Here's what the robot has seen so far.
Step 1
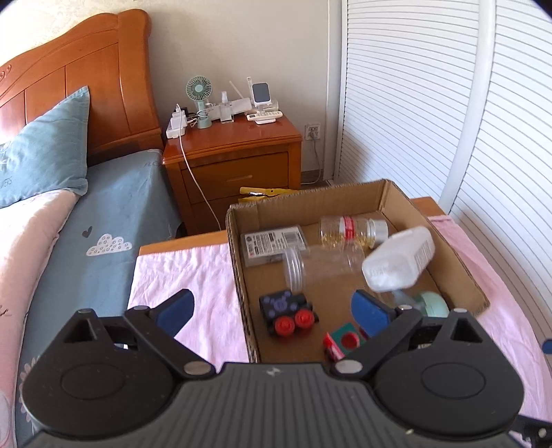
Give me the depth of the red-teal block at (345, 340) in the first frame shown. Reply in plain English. Looks like 21.0 cm.
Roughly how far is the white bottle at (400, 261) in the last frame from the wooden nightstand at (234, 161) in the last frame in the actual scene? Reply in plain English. Estimated: 71.1 cm.
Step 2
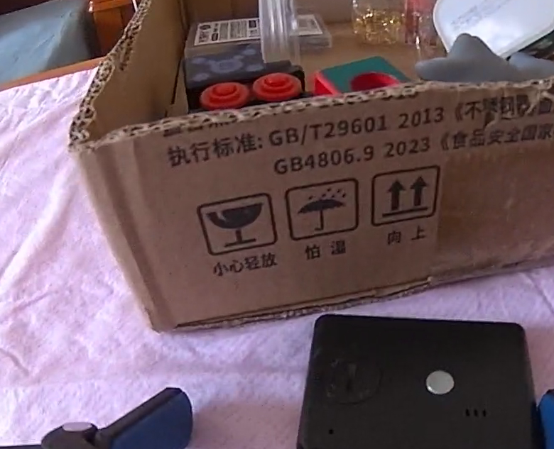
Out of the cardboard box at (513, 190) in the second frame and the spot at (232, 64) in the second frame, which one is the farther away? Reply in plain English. The spot at (232, 64) in the second frame is further away.
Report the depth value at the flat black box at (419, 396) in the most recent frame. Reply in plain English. The flat black box at (419, 396) in the most recent frame sits about 14.0 cm away.
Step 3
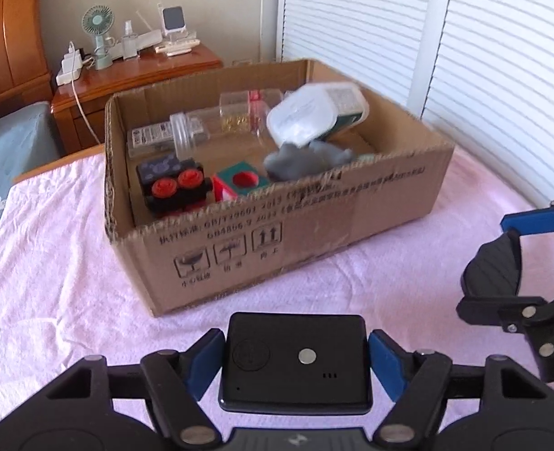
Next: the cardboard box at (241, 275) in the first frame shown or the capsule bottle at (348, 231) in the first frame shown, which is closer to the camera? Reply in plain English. The cardboard box, I think.
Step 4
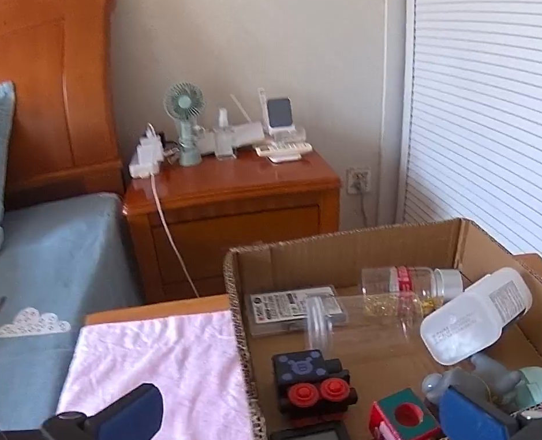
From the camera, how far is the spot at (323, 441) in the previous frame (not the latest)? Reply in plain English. Somewhere near 5.4 cm.
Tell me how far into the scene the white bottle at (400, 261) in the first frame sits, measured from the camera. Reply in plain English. 23.6 cm from the camera.
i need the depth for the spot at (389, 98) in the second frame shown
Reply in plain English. Approximately 12.8 cm.
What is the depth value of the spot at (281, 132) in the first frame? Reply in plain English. Its depth is about 85.0 cm.
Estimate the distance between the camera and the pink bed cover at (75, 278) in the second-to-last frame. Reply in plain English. It's about 23.7 cm away.
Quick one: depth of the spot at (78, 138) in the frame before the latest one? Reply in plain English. Roughly 77.8 cm from the viewpoint.
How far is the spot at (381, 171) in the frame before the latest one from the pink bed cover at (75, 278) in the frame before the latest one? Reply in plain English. Roughly 24.7 cm.
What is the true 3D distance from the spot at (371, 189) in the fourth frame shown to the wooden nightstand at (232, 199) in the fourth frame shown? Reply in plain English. 67.0 cm or so.
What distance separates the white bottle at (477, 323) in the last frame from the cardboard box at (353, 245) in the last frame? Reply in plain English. I get 16.6 cm.
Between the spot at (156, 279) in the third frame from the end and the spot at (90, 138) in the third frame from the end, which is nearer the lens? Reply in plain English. The spot at (90, 138) in the third frame from the end is closest.
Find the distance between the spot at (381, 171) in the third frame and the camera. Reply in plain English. The spot at (381, 171) in the third frame sits about 21.6 cm away.
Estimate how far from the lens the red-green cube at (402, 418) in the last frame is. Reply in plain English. Approximately 22.5 cm.
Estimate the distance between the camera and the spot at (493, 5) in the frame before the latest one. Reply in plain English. Looks like 39.7 cm.
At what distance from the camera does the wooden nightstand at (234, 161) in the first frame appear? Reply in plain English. 84.3 cm or so.
